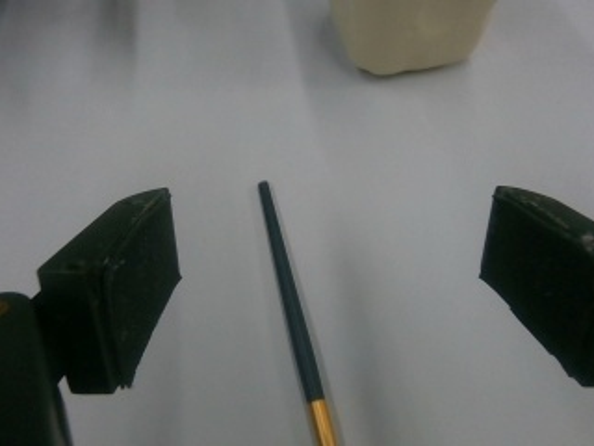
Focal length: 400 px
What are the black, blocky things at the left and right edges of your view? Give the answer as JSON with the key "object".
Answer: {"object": "gripper fingers"}
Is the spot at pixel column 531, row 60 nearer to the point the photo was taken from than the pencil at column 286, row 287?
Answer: No.
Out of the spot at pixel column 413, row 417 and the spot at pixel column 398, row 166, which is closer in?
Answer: spot at pixel column 413, row 417
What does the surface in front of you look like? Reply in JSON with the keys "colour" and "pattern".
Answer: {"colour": "pale grey or white", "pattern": "plain"}
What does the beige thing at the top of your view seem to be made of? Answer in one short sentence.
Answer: It looks like it is made of plastic.
